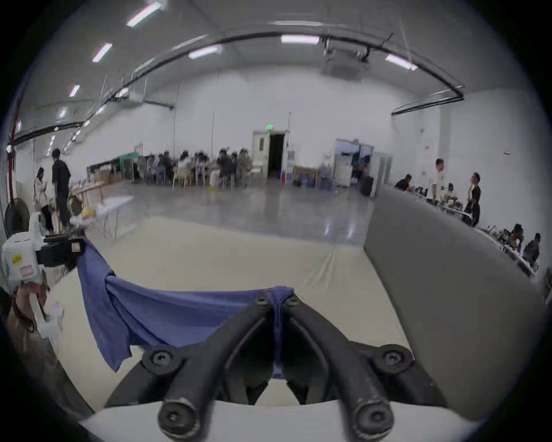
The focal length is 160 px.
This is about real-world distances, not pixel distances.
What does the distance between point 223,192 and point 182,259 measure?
4.071 m

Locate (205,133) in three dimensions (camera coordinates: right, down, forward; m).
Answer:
(-3.286, -4.110, 6.476)

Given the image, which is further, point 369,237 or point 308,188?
point 308,188

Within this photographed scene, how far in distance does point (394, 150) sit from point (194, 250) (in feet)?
25.904

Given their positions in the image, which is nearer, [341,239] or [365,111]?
[341,239]

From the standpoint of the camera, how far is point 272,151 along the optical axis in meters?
6.688

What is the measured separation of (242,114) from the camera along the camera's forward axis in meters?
5.981

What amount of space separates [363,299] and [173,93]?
10560 mm

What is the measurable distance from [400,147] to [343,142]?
2721mm

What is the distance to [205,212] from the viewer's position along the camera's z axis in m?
3.197

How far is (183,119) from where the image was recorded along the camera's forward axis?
20.623ft

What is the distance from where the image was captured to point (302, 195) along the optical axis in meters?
5.072

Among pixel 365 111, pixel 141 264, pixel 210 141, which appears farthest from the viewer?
pixel 210 141

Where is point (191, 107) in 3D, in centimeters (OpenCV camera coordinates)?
(-410.4, -552.6, 602.6)

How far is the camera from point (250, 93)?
5.561 metres

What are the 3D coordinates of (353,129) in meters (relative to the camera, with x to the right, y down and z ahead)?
(3.166, -3.752, 5.552)

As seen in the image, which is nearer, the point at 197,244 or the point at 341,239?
the point at 197,244

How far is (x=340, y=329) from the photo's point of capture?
0.548 metres

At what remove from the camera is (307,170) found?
20.120ft

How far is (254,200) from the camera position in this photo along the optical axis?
4195 mm

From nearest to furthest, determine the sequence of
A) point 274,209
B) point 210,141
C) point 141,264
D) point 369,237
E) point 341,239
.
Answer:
point 141,264 → point 369,237 → point 341,239 → point 274,209 → point 210,141

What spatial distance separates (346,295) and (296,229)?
7.142 feet

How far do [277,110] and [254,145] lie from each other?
1.825m
